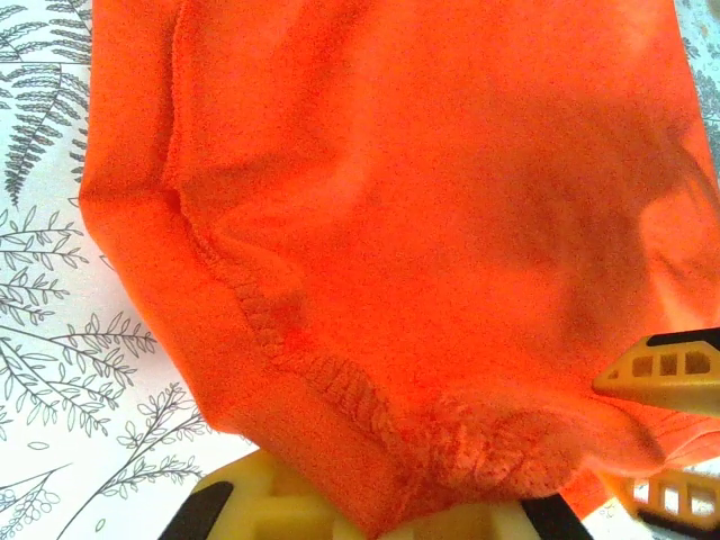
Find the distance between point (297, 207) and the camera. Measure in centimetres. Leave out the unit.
18.7
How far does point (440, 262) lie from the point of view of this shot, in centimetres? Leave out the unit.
21.9
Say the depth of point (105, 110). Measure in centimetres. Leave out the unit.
16.0
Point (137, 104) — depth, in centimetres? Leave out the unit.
16.6
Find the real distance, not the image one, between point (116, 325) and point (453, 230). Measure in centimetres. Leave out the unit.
15.8
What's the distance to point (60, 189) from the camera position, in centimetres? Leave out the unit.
15.8
